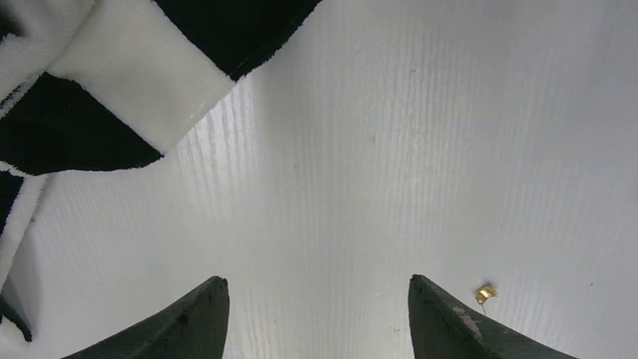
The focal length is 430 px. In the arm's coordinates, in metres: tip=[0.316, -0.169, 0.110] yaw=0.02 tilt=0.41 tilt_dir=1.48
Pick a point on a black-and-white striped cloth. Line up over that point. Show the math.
Black-and-white striped cloth: pixel (54, 82)
Where the gripper would land: (310, 181)
Gap right in the picture ≈ -0.111 m
Gap up in the picture ≈ 0.059 m
Picture right, in the arm's axes = (cos(yaw), sin(yaw)) = (cos(0.02), sin(0.02)) = (1.000, 0.020)
Picture up, in the arm's axes = (-sin(yaw), cos(yaw)) = (-0.020, 1.000)
Move = gap right × picture right + gap up × picture up = -0.111 × (1.000, 0.020) + 0.059 × (-0.020, 1.000) = (-0.112, 0.057) m
Target = tip + move = (0.316, -0.169) + (-0.112, 0.057) = (0.204, -0.112) m
Distance to move = √((-0.112)² + 0.057²) = 0.126 m
Lined up before moving (within 0.02 m)? 0.126 ≥ 0.02, so no
